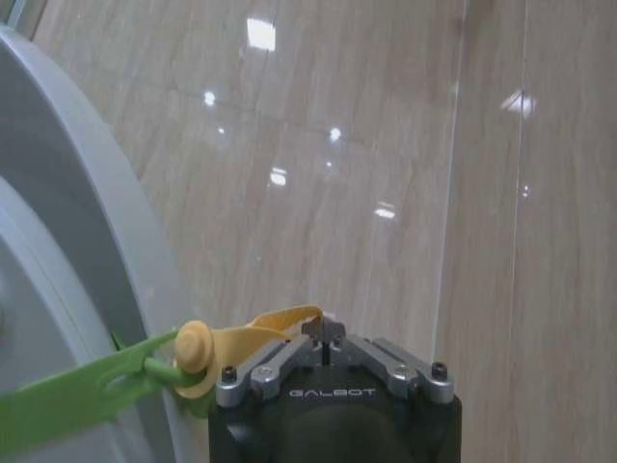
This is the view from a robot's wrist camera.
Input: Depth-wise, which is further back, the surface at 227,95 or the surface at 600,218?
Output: The surface at 227,95.
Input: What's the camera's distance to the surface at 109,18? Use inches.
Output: 29.4 inches.
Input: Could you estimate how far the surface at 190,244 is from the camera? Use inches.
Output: 27.4 inches.
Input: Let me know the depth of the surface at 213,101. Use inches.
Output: 28.9 inches.
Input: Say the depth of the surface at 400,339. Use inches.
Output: 26.6 inches.
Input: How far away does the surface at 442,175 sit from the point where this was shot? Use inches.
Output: 29.0 inches.
